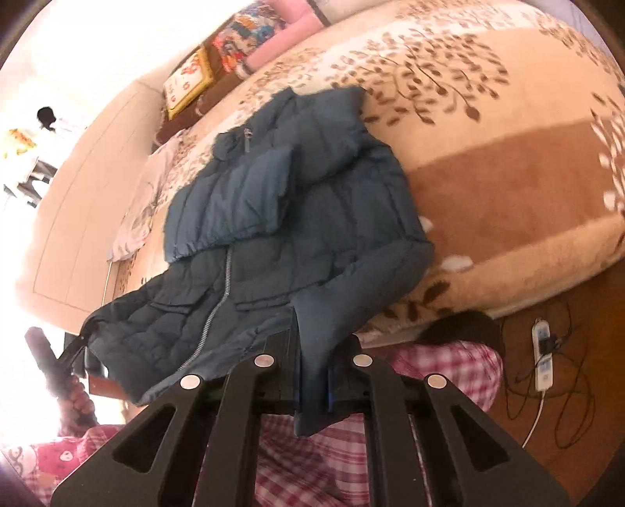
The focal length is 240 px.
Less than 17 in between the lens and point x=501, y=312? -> Yes
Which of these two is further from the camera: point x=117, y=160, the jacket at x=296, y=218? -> The farther one is point x=117, y=160.
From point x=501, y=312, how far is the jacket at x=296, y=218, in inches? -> About 10.3 in apart.
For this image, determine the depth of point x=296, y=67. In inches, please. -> 22.6 in, roughly.
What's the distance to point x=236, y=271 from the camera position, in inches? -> I'd estimate 13.5 in.
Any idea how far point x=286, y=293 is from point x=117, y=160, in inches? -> They're about 58.2 in apart.
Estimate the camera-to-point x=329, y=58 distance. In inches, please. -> The camera is 19.1 in from point x=329, y=58.
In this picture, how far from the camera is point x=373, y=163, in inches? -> Estimated at 10.8 in.
